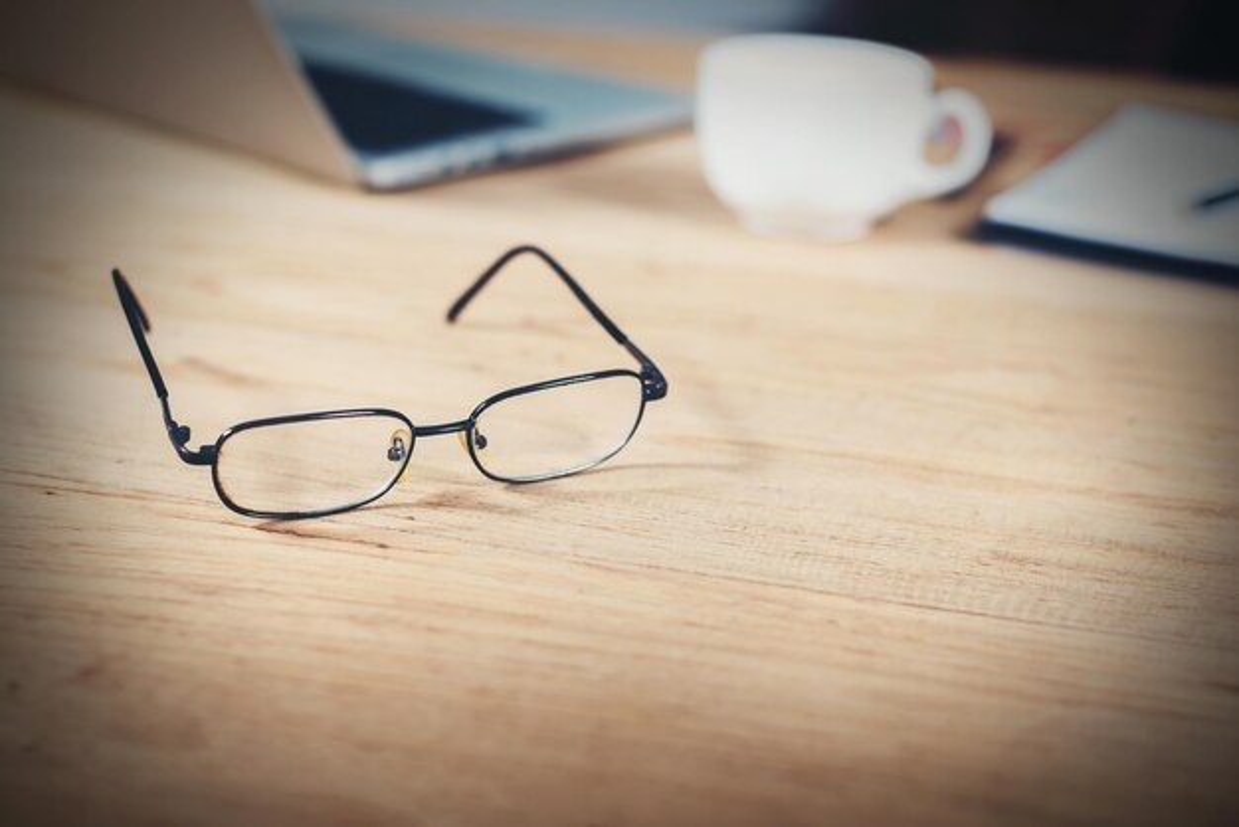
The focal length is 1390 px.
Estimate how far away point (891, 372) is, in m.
0.45
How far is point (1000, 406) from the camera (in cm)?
43.3
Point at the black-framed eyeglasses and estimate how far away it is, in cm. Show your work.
Pixel: (390, 436)
Edge pixels: (177, 452), (664, 396)
Size in the image = sqrt((664 - 177)**2 + (452 - 396)**2) = 490 px
Real size ~ 14.1 cm
Distance = focal length * real size / size in the image = 1390 * 14.1 / 490 = 40.0 cm
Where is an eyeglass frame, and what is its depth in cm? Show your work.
Pixel: (462, 426)
Edge pixels: (165, 414), (664, 378)
Size in the image = sqrt((664 - 165)**2 + (414 - 378)**2) = 500 px
Real size ~ 14.8 cm
Distance = focal length * real size / size in the image = 1390 * 14.8 / 500 = 41.1 cm
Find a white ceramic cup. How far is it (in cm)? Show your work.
Pixel: (826, 131)
Edge pixels: (697, 121), (988, 145)
Size in the image = sqrt((988 - 697)**2 + (145 - 121)**2) = 292 px
Real size ~ 10.6 cm
Distance = focal length * real size / size in the image = 1390 * 10.6 / 292 = 50.5 cm
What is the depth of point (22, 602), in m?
0.34
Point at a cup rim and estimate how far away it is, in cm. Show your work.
Pixel: (820, 42)
Edge pixels: (709, 44), (933, 66)
Size in the image = sqrt((933 - 709)**2 + (66 - 44)**2) = 225 px
Real size ~ 8.0 cm
Distance = focal length * real size / size in the image = 1390 * 8.0 / 225 = 49.4 cm
